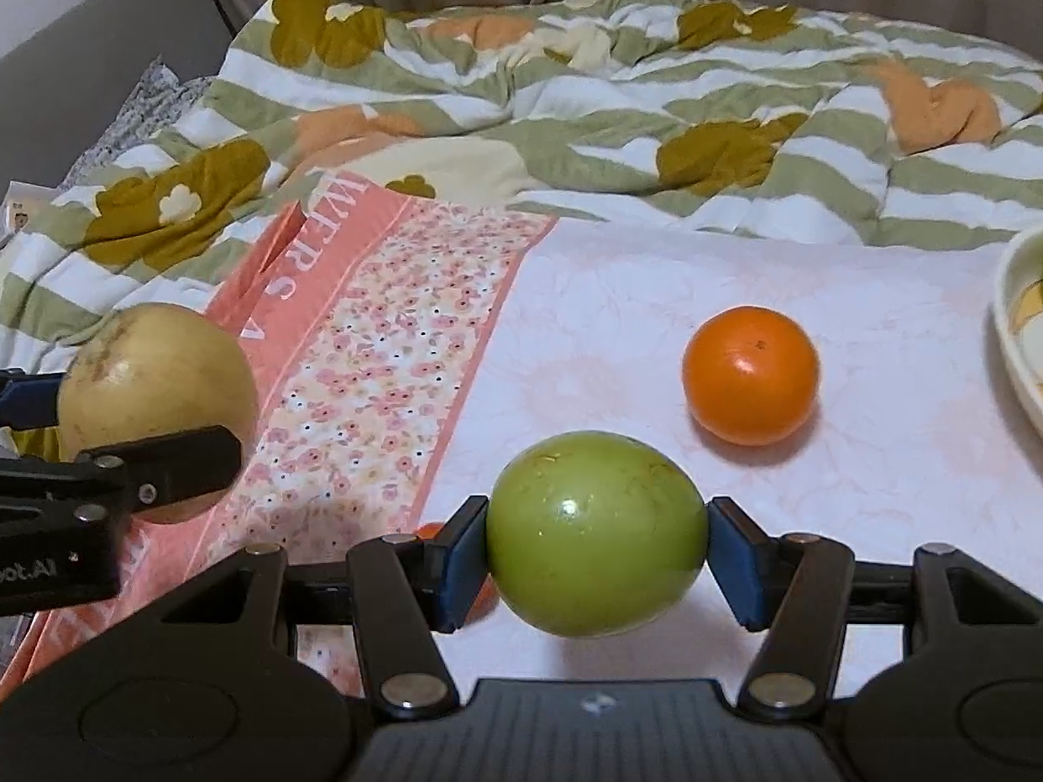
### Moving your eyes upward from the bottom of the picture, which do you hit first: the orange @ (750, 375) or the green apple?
The green apple

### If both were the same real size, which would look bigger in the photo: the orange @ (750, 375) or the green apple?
The green apple

